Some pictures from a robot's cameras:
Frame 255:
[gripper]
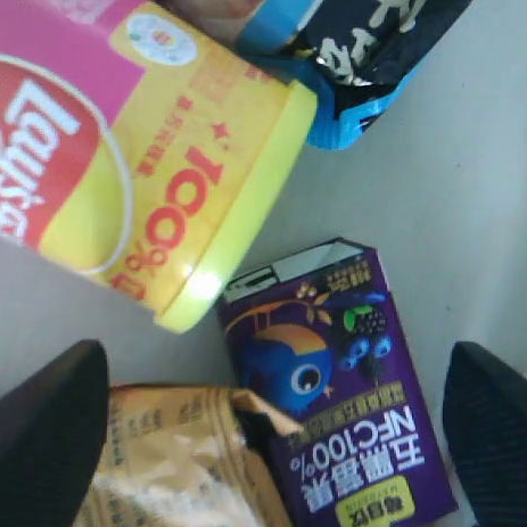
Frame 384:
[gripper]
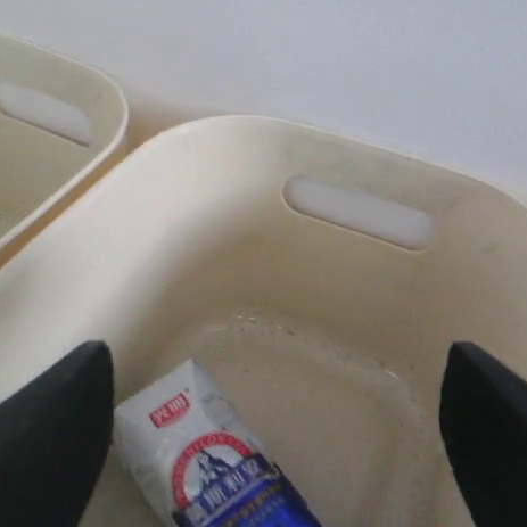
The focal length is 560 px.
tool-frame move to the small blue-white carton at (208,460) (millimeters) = 31 to the left, then 97 down, then 82 forward
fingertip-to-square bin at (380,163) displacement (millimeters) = 44 to the right, then 12 up, then 143 forward
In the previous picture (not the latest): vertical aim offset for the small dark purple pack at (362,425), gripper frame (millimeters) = 37 down
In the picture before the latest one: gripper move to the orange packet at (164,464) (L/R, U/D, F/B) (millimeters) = 29 to the left, then 30 down, then 7 forward
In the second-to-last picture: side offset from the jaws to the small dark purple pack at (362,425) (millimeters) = 22 to the right
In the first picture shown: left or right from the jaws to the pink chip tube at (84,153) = left
